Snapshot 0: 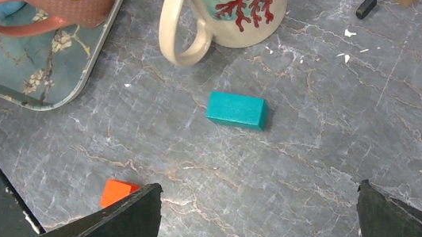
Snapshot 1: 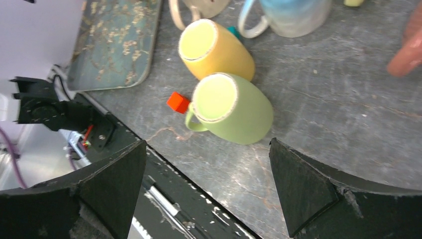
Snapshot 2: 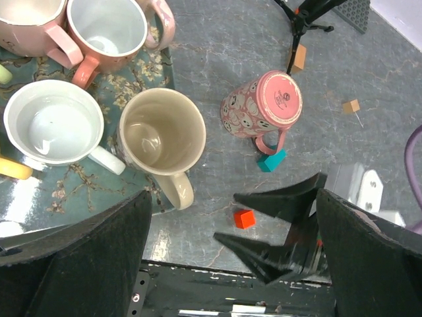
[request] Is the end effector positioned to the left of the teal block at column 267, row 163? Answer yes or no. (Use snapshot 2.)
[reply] yes
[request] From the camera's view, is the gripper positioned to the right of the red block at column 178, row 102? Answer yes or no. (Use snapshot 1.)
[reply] yes
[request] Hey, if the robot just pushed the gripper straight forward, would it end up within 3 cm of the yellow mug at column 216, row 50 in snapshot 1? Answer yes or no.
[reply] yes
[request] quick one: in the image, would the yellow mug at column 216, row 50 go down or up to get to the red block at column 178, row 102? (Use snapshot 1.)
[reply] down
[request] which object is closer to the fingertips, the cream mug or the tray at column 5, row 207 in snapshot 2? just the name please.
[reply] cream mug
